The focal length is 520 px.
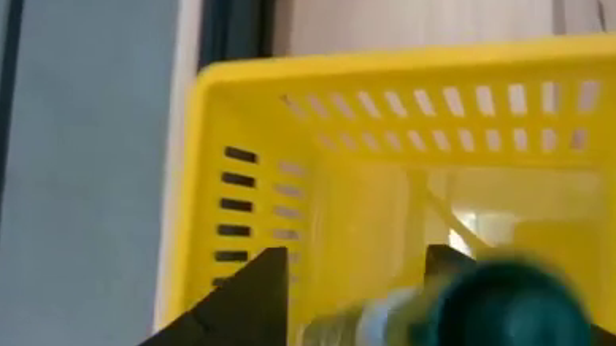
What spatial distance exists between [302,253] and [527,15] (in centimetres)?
10.2

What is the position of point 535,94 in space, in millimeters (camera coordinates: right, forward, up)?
(49, 110, 17)

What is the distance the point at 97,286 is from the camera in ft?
4.413

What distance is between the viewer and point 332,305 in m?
0.165

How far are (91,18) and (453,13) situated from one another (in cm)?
154.9

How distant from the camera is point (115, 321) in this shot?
4.283 ft

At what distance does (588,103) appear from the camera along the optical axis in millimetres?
111

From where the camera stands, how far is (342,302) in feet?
0.540

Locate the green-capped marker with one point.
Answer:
[358, 345]

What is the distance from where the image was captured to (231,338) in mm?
66

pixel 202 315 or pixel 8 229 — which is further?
pixel 8 229

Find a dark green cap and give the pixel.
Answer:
(500,337)

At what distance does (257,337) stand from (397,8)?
0.135 meters

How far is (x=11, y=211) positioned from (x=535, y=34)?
1.682 metres

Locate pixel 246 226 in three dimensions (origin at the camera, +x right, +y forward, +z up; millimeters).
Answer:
(-17, 146, -15)

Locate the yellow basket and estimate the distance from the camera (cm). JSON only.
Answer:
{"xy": [470, 67], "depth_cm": 10.6}

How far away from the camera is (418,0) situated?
0.172 metres

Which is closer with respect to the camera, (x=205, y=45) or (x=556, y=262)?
(x=556, y=262)

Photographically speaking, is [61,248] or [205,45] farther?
[61,248]

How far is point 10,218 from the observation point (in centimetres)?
152.8
